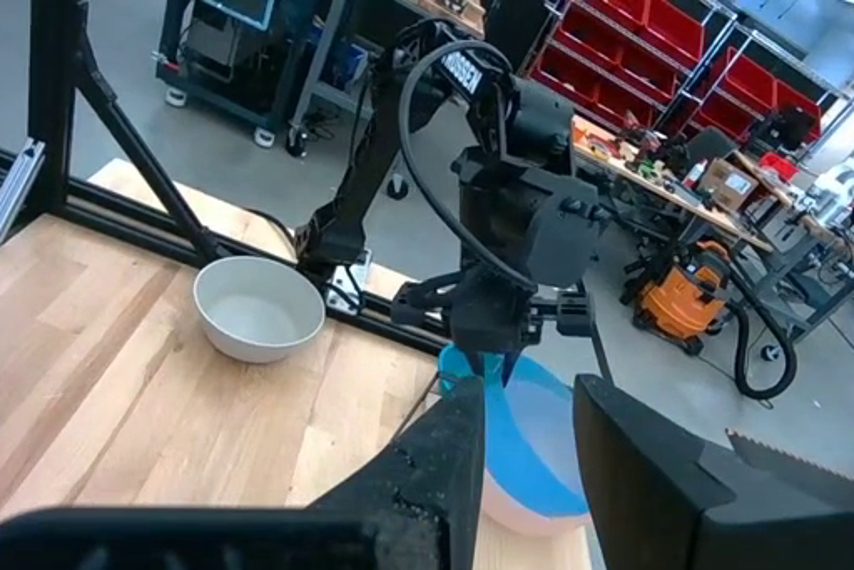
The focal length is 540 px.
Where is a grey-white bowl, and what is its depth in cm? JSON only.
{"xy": [261, 310], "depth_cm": 78.4}
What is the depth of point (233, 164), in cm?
261.8
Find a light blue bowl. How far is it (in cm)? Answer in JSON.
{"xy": [532, 428], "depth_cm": 61.7}
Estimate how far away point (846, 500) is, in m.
2.898
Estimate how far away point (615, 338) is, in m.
3.077
